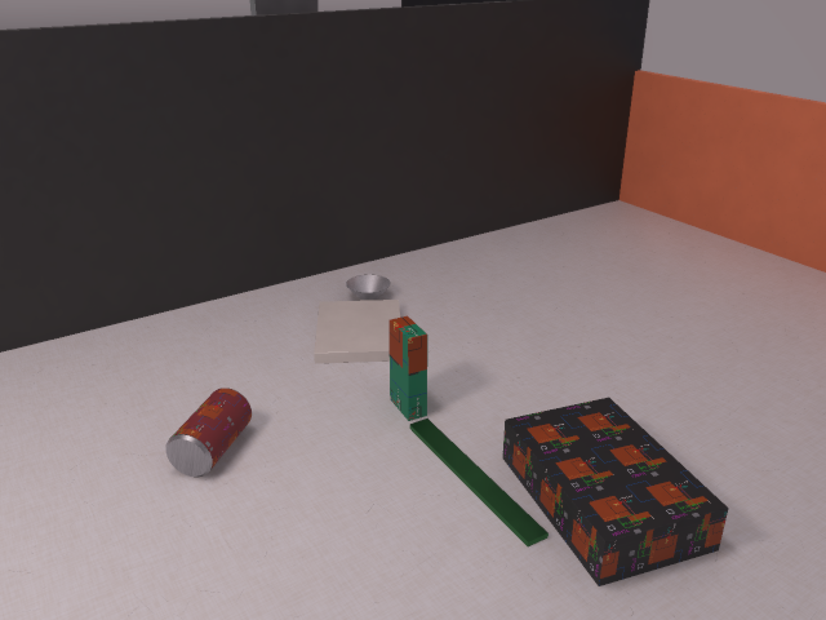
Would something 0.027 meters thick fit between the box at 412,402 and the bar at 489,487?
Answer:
no
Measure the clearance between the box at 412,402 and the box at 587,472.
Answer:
approximately 0.141 meters
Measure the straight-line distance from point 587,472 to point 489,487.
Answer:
approximately 0.130 meters
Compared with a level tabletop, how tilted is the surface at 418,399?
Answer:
approximately 90 degrees
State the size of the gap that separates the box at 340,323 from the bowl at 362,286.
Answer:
approximately 0.016 meters
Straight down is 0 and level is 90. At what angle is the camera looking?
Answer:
approximately 64 degrees
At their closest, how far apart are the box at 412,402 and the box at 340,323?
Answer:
approximately 0.103 meters
